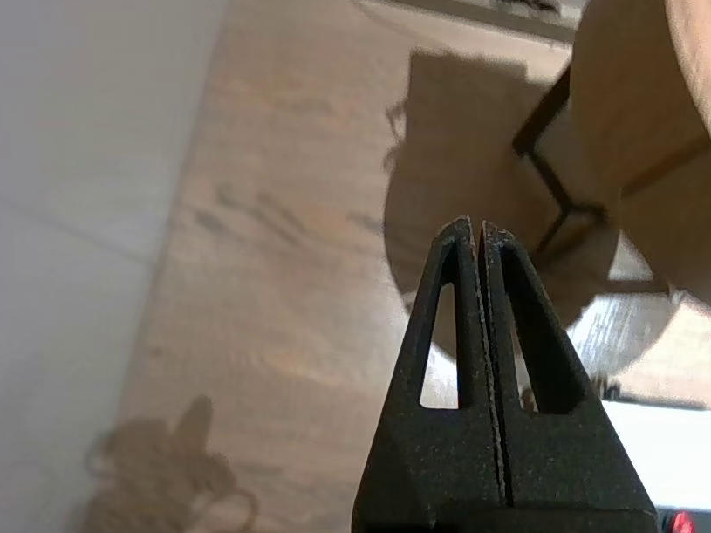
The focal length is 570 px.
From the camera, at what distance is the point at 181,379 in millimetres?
944

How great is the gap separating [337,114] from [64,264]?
52.8 cm

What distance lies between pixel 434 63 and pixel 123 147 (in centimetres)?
57.0

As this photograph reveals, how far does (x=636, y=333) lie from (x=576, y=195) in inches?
10.34

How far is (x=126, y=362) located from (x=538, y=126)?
0.744m

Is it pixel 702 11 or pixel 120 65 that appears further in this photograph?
pixel 120 65

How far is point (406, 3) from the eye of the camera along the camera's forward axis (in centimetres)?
105.3

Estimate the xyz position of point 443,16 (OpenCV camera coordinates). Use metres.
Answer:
(0.169, -0.481, 1.062)

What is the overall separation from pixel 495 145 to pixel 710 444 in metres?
0.605

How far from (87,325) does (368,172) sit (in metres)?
0.493

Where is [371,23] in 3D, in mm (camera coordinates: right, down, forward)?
(31, -460, 1063)

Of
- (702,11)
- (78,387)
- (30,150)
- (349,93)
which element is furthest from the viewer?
(349,93)

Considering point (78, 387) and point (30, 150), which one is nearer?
point (30, 150)

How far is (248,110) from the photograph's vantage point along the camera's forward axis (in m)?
1.032

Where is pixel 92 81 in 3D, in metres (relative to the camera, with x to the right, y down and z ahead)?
(-0.286, -0.205, 0.658)

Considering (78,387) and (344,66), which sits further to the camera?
(344,66)

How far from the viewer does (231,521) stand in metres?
0.897

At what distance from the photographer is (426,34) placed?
1055 mm

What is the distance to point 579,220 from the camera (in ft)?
3.146

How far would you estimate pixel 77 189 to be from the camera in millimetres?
670

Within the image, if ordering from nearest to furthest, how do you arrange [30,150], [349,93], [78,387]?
1. [30,150]
2. [78,387]
3. [349,93]

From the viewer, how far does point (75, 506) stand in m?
0.852

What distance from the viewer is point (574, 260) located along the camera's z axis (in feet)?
3.131
